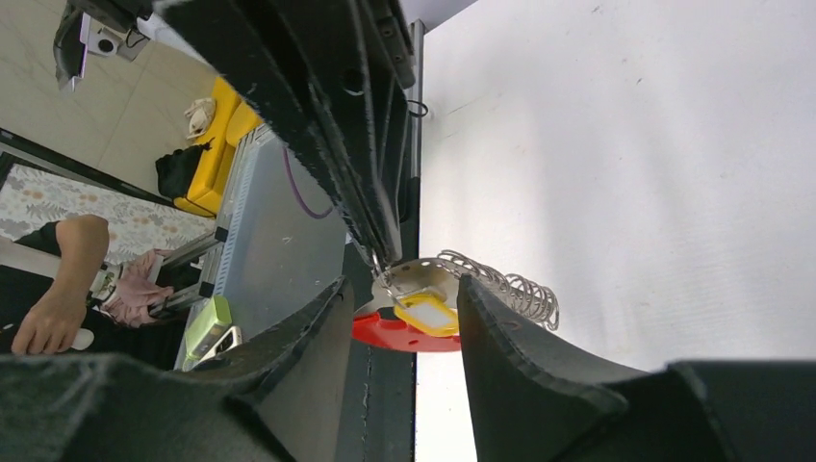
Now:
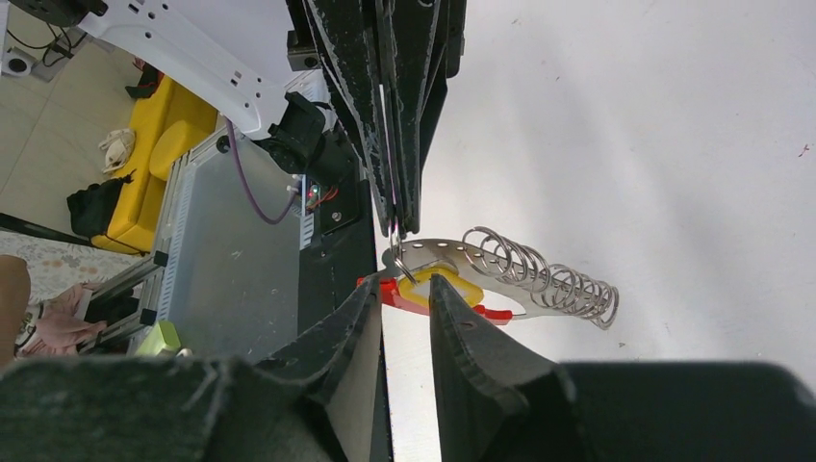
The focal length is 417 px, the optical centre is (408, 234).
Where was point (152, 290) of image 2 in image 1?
[212, 263]
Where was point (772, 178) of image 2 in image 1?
out of view
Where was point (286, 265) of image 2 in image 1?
[329, 258]
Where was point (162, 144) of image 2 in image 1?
[237, 115]
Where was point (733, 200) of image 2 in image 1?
out of view
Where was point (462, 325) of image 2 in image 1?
on the gripper
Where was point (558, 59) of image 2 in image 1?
[642, 57]
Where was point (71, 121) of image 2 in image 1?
[162, 90]
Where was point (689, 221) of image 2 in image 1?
[785, 274]
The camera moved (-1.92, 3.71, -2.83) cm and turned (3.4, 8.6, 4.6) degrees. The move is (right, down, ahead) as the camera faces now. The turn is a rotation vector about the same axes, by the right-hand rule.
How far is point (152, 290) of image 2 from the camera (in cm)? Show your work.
In image 1: (212, 263)
Lens distortion: small
With the camera's turn undone = (212, 263) rotated by (-3.4, -8.6, -4.6) degrees = (132, 312)
Disparity in y = 312 - 290 = 22 px
Pixels from centre = 312 - 234 = 78 px
Depth = (focal length · move down - pixels from centre · move ahead) / disparity = (417 · 3.71 - 78 · (-2.83)) / 22 = (1547.07 - (-220.74)) / 22 = 1767.81 / 22 = 80.4 cm
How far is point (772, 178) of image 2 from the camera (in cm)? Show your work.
In image 1: out of view, so can't triangulate
Estimated depth ≈ 32.7 cm
